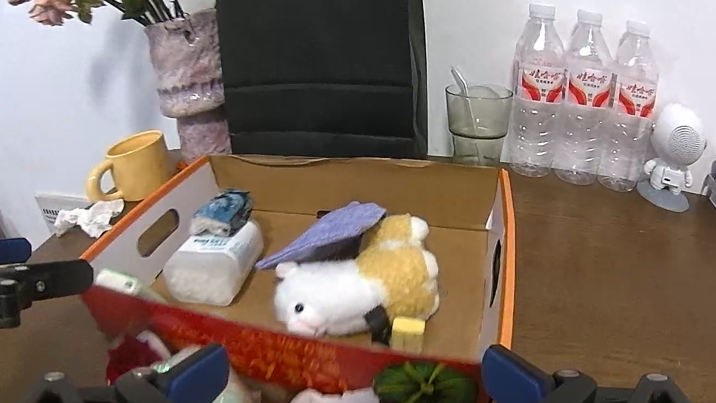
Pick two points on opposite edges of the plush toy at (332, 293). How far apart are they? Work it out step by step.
True size: about 12.1 cm
Opposite edges: (274, 305), (437, 274)
Size in the image = sqrt((437 - 274)^2 + (305 - 274)^2) = 166 px
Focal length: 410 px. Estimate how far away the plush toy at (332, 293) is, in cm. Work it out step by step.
Distance = focal length * true size / size in the image = 410 * 12.1 / 166 = 29.9 cm
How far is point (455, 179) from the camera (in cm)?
38.6
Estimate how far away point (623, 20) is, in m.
0.385
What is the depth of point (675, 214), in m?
0.419
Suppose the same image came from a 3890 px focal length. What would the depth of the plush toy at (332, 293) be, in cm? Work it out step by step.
Distance = focal length * true size / size in the image = 3890 * 12.1 / 166 = 283.5 cm
